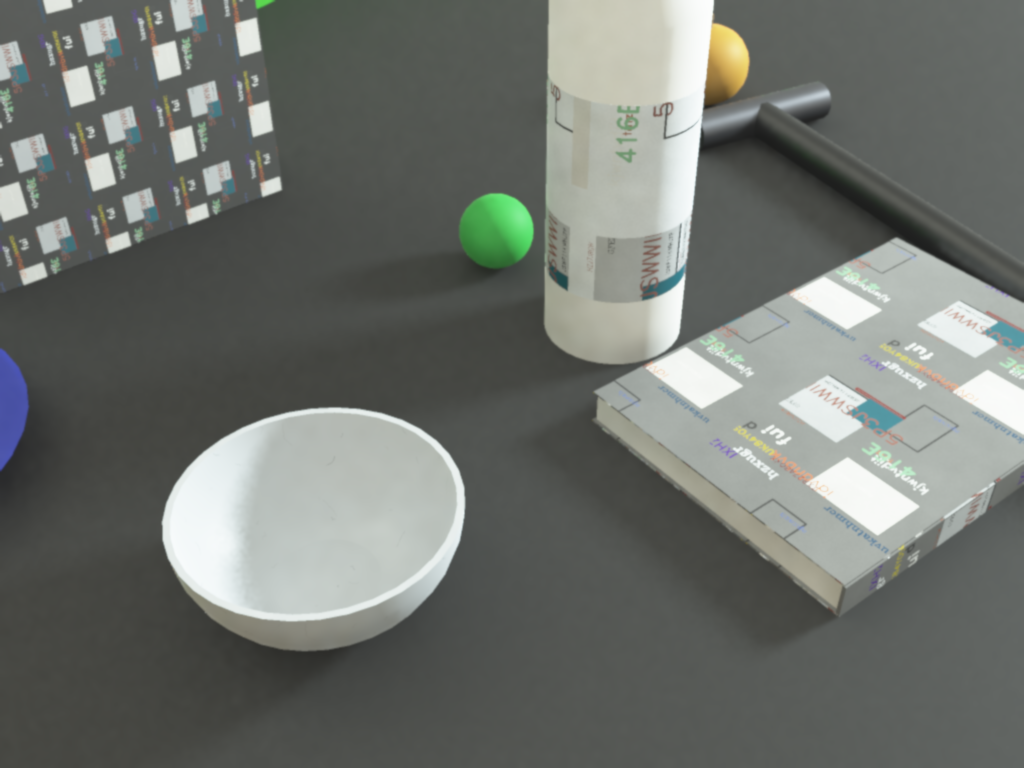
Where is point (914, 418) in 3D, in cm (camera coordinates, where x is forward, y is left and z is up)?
(56.5, -19.4, -1.7)

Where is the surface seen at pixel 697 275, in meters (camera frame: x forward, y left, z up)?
(0.698, -0.111, 0.065)

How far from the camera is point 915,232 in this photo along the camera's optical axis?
0.707 m

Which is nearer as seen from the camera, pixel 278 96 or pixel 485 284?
pixel 485 284

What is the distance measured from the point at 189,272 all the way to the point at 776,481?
0.375 m

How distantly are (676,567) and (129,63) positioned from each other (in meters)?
0.421

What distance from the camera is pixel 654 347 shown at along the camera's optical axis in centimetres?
63.2

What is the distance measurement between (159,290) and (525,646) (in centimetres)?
33.8

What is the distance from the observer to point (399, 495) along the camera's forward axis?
1.729 ft

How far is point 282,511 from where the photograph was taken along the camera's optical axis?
52.9cm

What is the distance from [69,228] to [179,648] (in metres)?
0.317

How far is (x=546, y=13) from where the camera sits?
1.019 meters

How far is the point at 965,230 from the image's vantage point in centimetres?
68.7

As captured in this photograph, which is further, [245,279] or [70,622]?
[245,279]

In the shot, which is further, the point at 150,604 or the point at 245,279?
the point at 245,279

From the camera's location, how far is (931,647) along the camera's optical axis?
0.482 meters

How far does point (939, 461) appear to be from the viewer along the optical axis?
0.541 m
